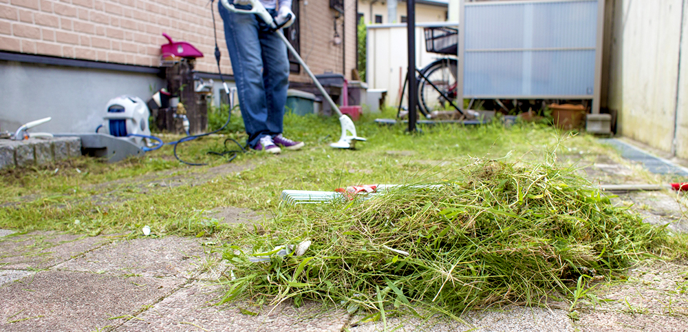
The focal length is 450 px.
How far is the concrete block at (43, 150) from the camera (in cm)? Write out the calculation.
Opposite edges: (41, 140), (41, 163)
True size ≈ 12.9 cm
Size in the image = 163 - 140 = 23 px
Distance from the camera = focal length × true size / size in the image = 450 × 12.9 / 23 = 252.4 cm
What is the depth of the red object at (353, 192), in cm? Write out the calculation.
Opposite edges: (334, 191), (377, 184)
True size ≈ 12.5 cm
Size in the image = √((377 - 334)² + (191 - 184)²) = 44 px
Distance from the camera = focal length × true size / size in the image = 450 × 12.5 / 44 = 127.8 cm
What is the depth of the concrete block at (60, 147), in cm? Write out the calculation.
Opposite edges: (58, 138), (61, 159)
True size ≈ 12.7 cm
Size in the image = √((61 - 58)² + (159 - 138)²) = 21 px
Distance from the camera = focal length × true size / size in the image = 450 × 12.7 / 21 = 272.1 cm
